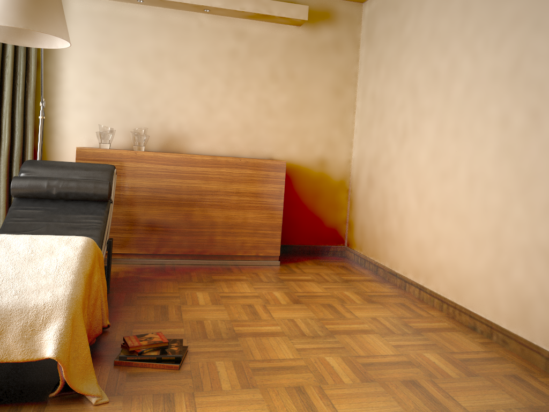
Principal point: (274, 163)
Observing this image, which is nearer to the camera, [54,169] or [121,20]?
[54,169]

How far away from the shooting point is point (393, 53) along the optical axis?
3.96 metres

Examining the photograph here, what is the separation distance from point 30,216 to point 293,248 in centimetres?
242

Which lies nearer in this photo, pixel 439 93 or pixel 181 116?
pixel 439 93

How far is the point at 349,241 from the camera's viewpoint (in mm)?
4597

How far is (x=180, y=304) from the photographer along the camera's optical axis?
2865 mm

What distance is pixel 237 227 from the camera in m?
3.94

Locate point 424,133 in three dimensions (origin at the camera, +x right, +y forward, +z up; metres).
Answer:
(1.08, 3.43, 0.21)

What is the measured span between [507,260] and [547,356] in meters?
0.50

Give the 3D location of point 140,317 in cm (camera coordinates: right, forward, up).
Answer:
(-74, 260, -85)

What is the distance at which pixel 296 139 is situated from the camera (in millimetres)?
4501

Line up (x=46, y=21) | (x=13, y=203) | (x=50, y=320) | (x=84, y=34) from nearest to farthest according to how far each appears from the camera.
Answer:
1. (x=50, y=320)
2. (x=46, y=21)
3. (x=13, y=203)
4. (x=84, y=34)

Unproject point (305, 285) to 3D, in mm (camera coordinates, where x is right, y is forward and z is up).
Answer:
(231, 3492, -897)

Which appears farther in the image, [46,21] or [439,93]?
[439,93]

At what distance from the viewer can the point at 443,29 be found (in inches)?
129

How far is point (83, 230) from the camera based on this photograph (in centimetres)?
278

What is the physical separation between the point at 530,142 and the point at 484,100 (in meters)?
0.46

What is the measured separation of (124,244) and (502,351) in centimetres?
271

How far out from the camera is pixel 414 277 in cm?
343

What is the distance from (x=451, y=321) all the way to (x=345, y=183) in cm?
194

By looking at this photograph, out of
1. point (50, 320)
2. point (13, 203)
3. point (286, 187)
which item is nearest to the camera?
point (50, 320)

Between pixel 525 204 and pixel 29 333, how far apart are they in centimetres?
233

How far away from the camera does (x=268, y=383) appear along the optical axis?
1.95 meters
